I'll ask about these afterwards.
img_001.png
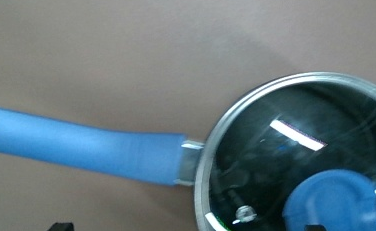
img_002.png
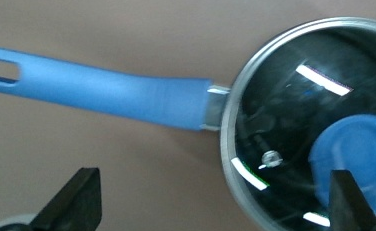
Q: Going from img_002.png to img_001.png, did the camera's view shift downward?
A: No
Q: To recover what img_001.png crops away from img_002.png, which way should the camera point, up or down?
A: Down
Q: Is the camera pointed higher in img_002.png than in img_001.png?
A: No
